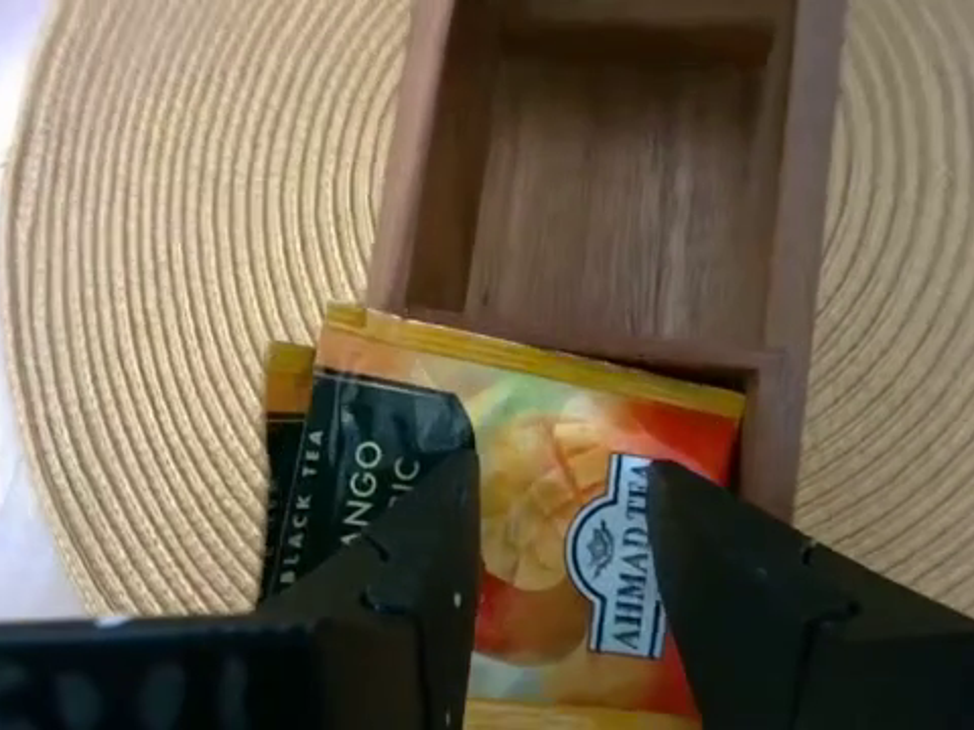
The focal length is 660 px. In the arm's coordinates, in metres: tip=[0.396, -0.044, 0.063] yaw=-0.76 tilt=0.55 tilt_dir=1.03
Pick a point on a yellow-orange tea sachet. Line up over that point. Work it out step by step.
Yellow-orange tea sachet: at (528, 477)
Spot straight below the gripper: (574, 486)
Error right in the picture ~ -0.007 m
Error up in the picture ~ 0.002 m
Picture right, in the arm's axes = (cos(yaw), sin(yaw)) = (cos(-0.76), sin(-0.76)) = (0.725, -0.689)
Picture up, in the arm's axes = (-sin(yaw), cos(yaw)) = (0.689, 0.725)
Move = error right * picture right + error up * picture up = -0.007 * (0.725, -0.689) + 0.002 * (0.689, 0.725) = (-0.004, 0.006) m
Target = tip + move = (0.396, -0.044) + (-0.004, 0.006) = (0.392, -0.038) m
Length of the move = sqrt((-0.004)**2 + 0.006**2) = 0.007 m
Already lined up (within 0.02 m)? 0.007 < 0.02, so yes
